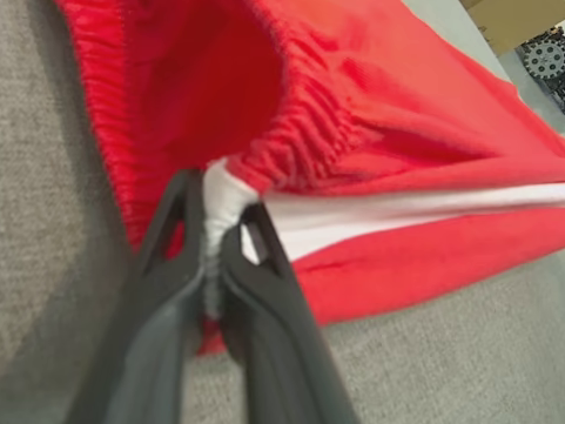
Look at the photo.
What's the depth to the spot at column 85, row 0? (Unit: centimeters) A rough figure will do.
12 centimeters
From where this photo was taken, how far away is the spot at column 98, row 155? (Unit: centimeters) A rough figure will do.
11 centimeters
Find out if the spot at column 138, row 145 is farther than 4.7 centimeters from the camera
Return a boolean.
true
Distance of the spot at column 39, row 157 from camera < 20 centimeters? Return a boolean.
true
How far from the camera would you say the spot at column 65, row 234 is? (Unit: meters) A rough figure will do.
0.09 meters
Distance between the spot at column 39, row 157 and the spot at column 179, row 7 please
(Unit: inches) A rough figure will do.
2 inches
